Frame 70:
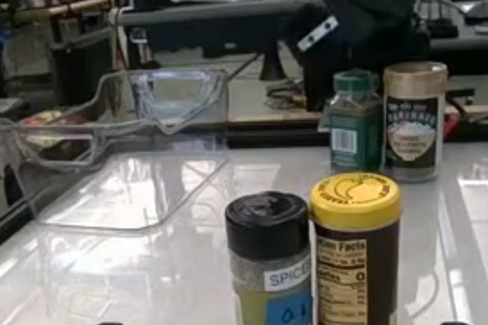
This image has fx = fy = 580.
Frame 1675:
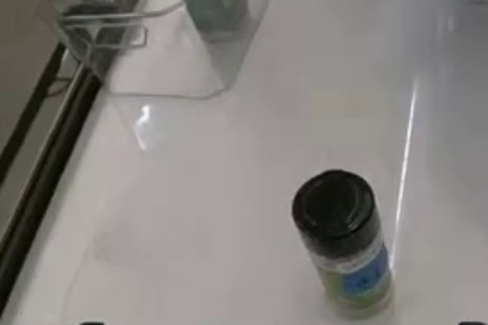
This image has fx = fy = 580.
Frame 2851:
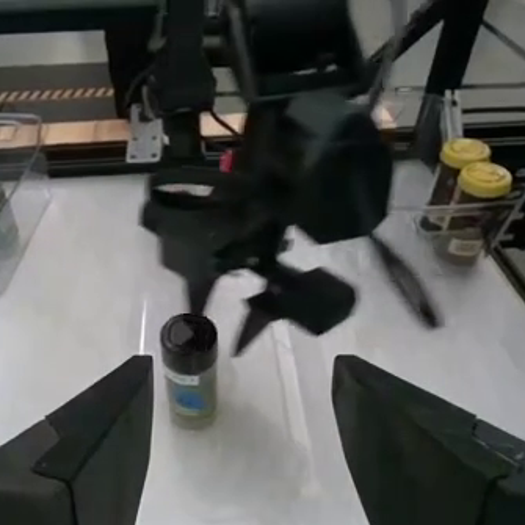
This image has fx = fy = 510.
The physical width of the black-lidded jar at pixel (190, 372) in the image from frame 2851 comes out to 38 mm.
